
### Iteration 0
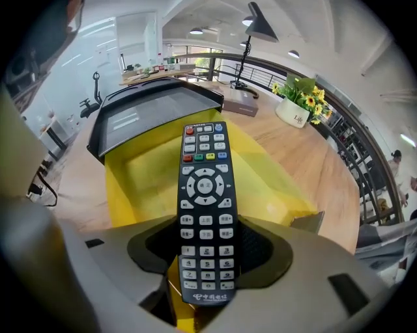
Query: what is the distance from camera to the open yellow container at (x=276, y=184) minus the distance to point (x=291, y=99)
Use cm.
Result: -12.0 centimeters
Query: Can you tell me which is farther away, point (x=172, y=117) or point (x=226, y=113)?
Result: point (x=226, y=113)
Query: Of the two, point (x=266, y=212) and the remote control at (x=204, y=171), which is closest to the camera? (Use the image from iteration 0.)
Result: the remote control at (x=204, y=171)
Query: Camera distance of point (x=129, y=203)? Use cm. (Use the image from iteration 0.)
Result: 10.7 centimeters

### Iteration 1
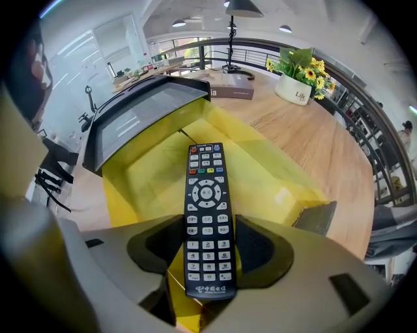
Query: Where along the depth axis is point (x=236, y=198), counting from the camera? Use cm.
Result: 11.6 centimeters

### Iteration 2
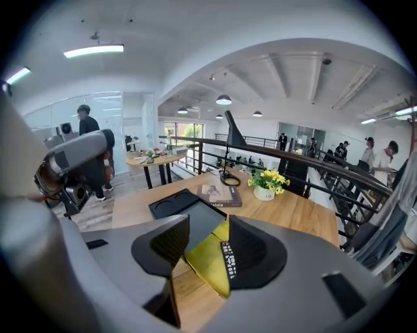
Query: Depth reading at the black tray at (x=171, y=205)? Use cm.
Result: 37.5 centimeters
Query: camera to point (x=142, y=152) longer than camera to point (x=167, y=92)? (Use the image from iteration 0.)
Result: nope
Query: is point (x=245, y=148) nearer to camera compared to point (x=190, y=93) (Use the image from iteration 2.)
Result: yep
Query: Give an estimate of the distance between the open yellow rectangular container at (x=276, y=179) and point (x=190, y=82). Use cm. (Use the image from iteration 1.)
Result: 20.8 centimeters
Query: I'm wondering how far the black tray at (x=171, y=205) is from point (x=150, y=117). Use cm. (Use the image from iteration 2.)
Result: 343.9 centimeters
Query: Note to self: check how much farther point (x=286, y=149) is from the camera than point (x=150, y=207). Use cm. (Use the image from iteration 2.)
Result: 385.5 centimeters
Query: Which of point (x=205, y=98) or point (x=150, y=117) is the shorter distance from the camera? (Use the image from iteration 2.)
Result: point (x=150, y=117)
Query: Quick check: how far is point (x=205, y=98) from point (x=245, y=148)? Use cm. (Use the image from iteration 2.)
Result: 509.5 centimeters
